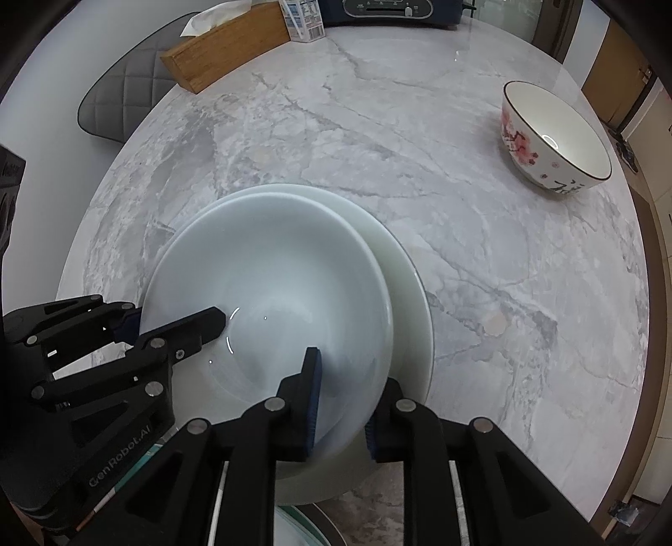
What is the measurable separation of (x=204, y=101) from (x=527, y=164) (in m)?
0.404

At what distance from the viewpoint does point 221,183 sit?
0.207 m

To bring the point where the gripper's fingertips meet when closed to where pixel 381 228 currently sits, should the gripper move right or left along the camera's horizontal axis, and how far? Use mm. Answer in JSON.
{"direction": "right", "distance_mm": 18}

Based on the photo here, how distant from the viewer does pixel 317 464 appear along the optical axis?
3.05 inches

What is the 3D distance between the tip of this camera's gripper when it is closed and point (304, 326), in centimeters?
2.6

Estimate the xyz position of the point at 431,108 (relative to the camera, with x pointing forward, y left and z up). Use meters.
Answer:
(0.199, -0.096, 0.184)

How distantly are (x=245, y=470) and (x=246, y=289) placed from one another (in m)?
0.104

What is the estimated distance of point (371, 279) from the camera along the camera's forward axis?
0.096 m

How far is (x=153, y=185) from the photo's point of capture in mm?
228

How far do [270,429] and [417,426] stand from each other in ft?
0.143

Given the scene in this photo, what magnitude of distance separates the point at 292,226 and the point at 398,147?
5.44 inches

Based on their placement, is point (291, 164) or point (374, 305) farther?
point (291, 164)

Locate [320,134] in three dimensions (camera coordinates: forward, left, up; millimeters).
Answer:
(204, 15, 143)

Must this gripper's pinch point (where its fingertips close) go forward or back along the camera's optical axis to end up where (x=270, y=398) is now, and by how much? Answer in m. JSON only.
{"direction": "back", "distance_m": 0.049}

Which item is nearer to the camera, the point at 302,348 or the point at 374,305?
the point at 374,305

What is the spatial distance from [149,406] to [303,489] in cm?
6.9

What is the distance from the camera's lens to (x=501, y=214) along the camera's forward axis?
16.4 centimetres

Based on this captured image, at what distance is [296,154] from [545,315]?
0.788 feet

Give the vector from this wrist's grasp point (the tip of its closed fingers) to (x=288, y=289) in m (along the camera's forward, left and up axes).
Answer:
(0.007, 0.027, 0.038)

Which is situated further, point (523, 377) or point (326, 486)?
point (523, 377)

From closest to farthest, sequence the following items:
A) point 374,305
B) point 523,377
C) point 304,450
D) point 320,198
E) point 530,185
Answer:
point 304,450 → point 374,305 → point 320,198 → point 523,377 → point 530,185

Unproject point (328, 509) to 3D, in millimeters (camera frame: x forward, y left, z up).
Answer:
(132, 6, -152)

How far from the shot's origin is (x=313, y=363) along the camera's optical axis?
0.343ft

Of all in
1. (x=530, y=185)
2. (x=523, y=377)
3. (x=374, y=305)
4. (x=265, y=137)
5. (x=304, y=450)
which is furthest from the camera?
(x=265, y=137)

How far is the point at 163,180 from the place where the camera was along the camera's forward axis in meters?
0.226

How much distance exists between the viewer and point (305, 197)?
11.6cm

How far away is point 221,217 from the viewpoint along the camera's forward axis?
0.383 feet
